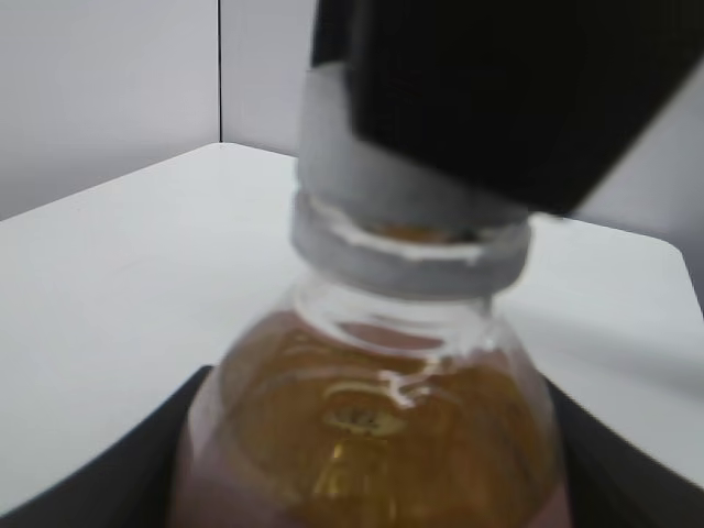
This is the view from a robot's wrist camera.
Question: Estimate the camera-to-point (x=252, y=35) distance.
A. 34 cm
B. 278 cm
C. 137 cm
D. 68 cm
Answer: D

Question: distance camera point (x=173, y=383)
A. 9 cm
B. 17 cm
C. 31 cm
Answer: C

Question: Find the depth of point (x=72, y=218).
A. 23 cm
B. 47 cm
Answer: B

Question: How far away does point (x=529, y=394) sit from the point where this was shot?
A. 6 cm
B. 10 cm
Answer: B

